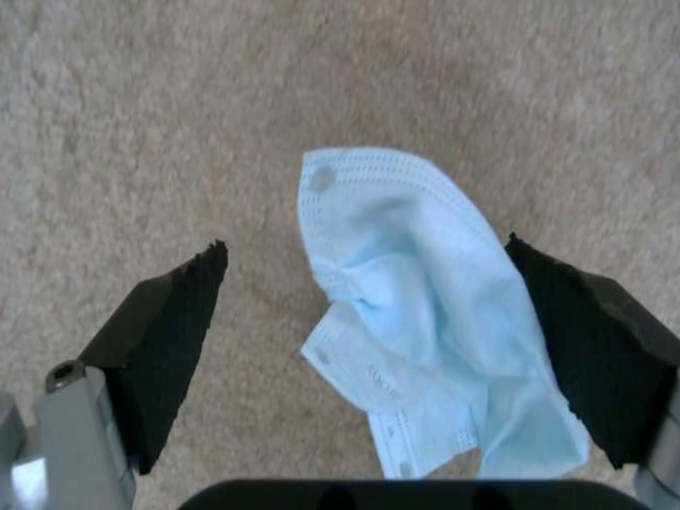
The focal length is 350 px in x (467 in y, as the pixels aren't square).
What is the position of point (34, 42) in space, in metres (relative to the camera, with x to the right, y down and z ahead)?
(-0.127, -0.066, 0.142)

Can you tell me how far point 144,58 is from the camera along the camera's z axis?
14.3 centimetres

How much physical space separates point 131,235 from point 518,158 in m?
0.170

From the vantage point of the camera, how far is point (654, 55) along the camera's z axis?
14.2cm

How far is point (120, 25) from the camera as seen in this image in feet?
0.464

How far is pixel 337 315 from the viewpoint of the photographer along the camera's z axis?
137 millimetres

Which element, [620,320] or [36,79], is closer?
[620,320]

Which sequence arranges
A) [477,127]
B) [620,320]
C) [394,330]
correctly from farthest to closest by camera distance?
[477,127] → [394,330] → [620,320]

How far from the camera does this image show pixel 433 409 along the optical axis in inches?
5.31

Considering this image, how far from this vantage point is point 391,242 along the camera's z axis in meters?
0.122

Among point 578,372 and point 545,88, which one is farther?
point 545,88

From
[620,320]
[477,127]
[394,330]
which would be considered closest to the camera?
[620,320]

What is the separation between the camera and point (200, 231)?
14.9 centimetres

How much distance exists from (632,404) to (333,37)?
0.134 m

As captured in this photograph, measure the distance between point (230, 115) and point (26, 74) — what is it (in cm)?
8.6

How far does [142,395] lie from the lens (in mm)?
72

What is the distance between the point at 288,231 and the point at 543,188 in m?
0.112

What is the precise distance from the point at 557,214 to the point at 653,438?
0.090 m

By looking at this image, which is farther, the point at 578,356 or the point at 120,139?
the point at 120,139

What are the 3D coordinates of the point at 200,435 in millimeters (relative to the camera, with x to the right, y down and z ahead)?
(-63, 61, 153)

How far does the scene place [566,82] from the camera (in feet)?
0.474

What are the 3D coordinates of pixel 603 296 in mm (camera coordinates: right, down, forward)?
(68, 8, 89)

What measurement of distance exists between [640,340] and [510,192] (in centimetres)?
8.1
